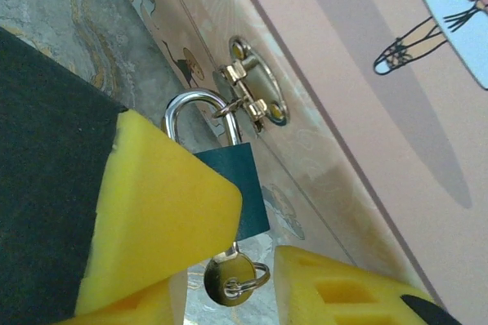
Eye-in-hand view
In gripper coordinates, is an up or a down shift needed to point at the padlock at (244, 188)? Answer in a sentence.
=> In the tool frame, the vertical direction toward the padlock at (244, 188) is up.
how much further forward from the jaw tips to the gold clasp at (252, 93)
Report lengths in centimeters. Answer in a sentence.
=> In the pointing direction, the distance still to close between the jaws and the gold clasp at (252, 93) is 1.4 centimeters.
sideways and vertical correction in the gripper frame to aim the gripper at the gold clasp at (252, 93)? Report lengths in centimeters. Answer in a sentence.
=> To center the gold clasp at (252, 93) on the tool axis, the gripper moves 0.6 centimeters to the right and 4.7 centimeters up.
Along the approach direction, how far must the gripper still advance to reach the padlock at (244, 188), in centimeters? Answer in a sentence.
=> The along-axis distance from the fingertips to the padlock at (244, 188) works out to 0.6 centimeters.
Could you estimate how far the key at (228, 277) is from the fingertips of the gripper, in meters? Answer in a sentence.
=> The distance from the fingertips to the key at (228, 277) is 0.005 meters.
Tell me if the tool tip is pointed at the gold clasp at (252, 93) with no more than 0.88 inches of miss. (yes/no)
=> no
